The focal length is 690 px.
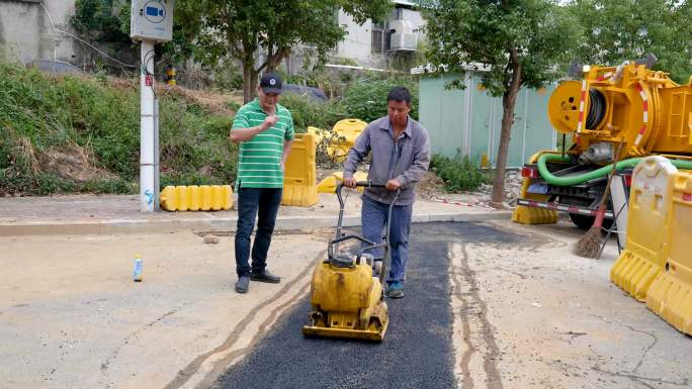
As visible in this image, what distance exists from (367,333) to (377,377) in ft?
1.95

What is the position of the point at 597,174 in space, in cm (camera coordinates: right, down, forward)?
(385, -31, 1059)

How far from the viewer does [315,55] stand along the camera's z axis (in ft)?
46.5

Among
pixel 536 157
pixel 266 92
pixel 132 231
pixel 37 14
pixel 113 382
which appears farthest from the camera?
pixel 37 14

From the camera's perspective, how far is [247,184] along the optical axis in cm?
626

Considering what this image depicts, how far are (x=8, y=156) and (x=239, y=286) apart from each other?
27.6 ft

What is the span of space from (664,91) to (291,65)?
746 inches

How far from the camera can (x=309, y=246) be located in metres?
9.03

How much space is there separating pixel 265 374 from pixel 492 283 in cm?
352

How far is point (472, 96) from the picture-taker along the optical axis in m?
17.5

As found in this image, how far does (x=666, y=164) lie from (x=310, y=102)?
16.5 meters

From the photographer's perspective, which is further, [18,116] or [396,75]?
[396,75]

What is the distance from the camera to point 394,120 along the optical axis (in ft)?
19.1

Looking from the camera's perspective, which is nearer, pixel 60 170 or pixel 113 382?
pixel 113 382

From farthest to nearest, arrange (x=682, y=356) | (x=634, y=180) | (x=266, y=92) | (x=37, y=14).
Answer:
(x=37, y=14) → (x=634, y=180) → (x=266, y=92) → (x=682, y=356)

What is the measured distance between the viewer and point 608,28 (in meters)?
16.8

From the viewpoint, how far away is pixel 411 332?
5.19m

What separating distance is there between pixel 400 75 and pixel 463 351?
79.3 feet

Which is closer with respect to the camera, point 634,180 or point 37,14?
point 634,180

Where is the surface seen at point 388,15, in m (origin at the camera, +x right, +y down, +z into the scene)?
(0.77, -3.19, 12.34)

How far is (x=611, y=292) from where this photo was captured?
6906 millimetres

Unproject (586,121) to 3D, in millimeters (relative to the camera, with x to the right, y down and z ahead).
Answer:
(3816, -1157, 10992)

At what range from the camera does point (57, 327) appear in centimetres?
494
